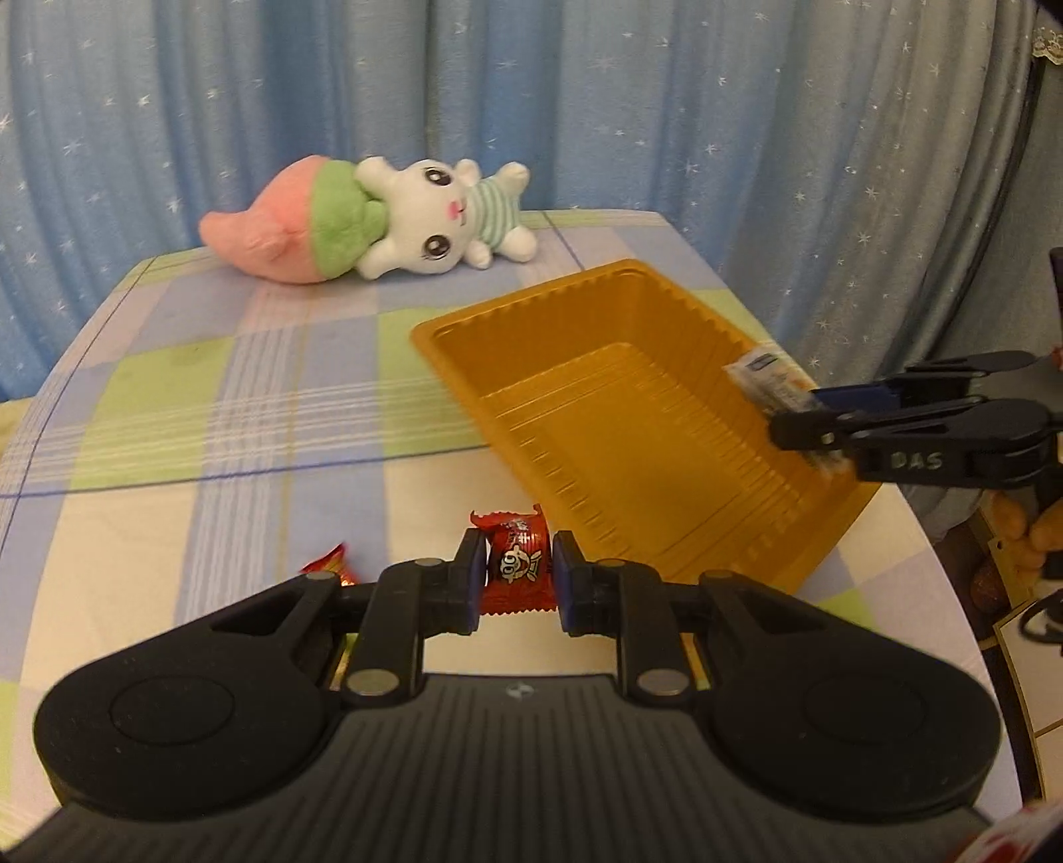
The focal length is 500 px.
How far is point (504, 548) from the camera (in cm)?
14.7
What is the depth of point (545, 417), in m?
0.361
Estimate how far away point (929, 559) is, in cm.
27.3
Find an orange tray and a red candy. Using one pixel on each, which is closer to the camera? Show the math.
Orange tray: at (592, 379), depth ≈ 39.1 cm
Red candy: at (518, 561), depth ≈ 14.3 cm
Comparison: 14.3 < 39.1
Closer to the camera: red candy
